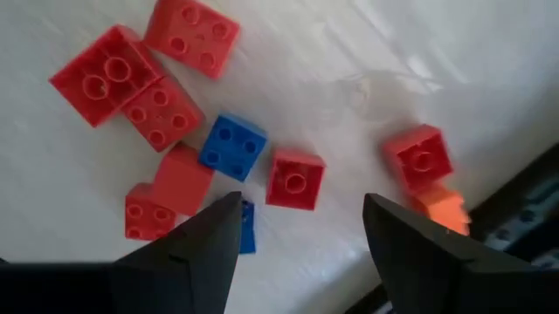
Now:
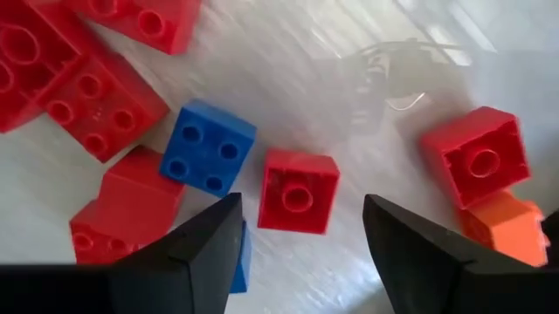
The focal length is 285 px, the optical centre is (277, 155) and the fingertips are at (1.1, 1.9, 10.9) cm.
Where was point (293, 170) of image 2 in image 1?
[293, 162]
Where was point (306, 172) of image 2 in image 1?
[302, 164]
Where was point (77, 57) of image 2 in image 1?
[155, 78]
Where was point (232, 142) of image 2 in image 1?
[253, 140]
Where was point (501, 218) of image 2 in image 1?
[434, 200]
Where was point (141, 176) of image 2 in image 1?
[186, 162]
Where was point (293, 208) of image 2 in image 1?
[291, 190]
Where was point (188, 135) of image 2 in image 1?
[223, 134]
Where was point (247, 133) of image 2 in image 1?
[263, 134]
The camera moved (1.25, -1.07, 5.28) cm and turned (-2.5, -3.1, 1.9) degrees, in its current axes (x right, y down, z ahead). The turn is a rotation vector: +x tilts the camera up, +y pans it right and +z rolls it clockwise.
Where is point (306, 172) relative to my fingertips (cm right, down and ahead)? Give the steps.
Same point in image 1: (302, 164)
Lens distortion: small
With the camera's turn undone = (302, 164) rotated by (2.5, 3.1, -1.9) degrees = (318, 150)
Parallax in y = 150 - 172 = -22 px
Pixels from centre = 150 - 155 = -5 px
Depth = (focal length * move down - pixels from centre * move ahead) / parallax = (285 * (-1.07) - (-5) * 5.28) / (-22) = (-304.95 - (-26.4)) / (-22) = -278.55 / (-22) = 12.7 cm
Right of the camera = (x - centre x) * depth / focal length = (306 - 277) * 12.7 / 285 = 1.3 cm
Down from the camera = (y - centre y) * depth / focal length = (172 - 155) * 12.7 / 285 = 0.8 cm
From the fingertips = (right, down, depth) - fingertips = (1.3, 0.8, 12.7) - (1.1, 1.9, 10.9) = (0.2, -1.1, 1.8) cm
Would closing now pinch that exact spot? no
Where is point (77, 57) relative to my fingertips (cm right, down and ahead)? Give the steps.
Same point in image 1: (155, 78)
Lens distortion: small
With the camera's turn undone = (155, 78) rotated by (2.5, 3.1, -1.9) degrees = (169, 70)
Parallax in x = 169 - 77 = 92 px
Pixels from centre = 169 - 277 = -108 px
Depth = (focal length * move right - pixels from centre * move ahead) / parallax = (285 * 1.25 - (-108) * 5.28) / 92 = (356.25 - (-570.24)) / 92 = 926.49 / 92 = 10.1 cm
Right of the camera ~ -7.2 cm
Down from the camera ~ -3.6 cm
From the fingertips = (right, down, depth) - fingertips = (-7.2, -3.6, 10.1) - (1.1, 1.9, 10.9) = (-8.3, -5.5, -0.8) cm
Would closing now pinch that exact spot? no
